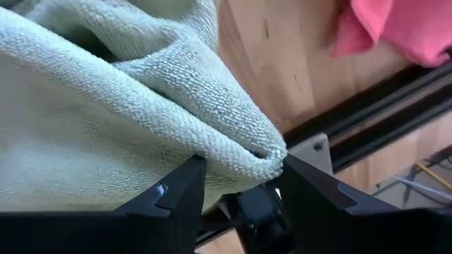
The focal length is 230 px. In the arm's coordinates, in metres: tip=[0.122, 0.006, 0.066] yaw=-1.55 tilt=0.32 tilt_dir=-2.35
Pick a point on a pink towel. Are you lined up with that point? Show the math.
Pink towel: pixel (410, 22)
Where the gripper would land: (213, 92)
Offset right in the image ~ 0.142 m
Offset up in the image ~ 0.048 m
Image right, in the arm's axes = (cos(yaw), sin(yaw)) = (cos(-1.55), sin(-1.55)) = (0.021, -1.000)
Image up, in the arm's axes = (-sin(yaw), cos(yaw)) = (1.000, 0.021)
Move = offset right * image right + offset up * image up = 0.142 * (0.021, -1.000) + 0.048 * (1.000, 0.021) = (0.051, -0.141) m
Goal = tip + move = (0.122, 0.006) + (0.051, -0.141) = (0.173, -0.135) m
Length of the move = sqrt(0.051**2 + (-0.141)**2) = 0.150 m
Lined up (within 0.02 m)? 0.150 >= 0.02, so no
